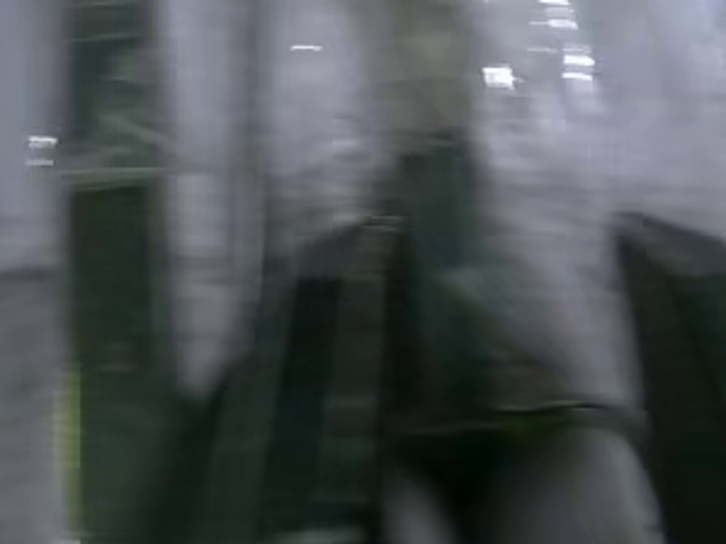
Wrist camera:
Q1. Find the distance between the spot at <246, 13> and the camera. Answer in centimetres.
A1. 11.0 centimetres

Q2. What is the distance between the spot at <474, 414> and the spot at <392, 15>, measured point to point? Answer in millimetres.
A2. 47 millimetres

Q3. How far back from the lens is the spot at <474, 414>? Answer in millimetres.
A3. 97 millimetres

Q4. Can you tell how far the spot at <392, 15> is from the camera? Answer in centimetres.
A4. 11.0 centimetres

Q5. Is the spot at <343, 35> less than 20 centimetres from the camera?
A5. yep

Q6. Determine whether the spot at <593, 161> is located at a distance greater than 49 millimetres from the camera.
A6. yep

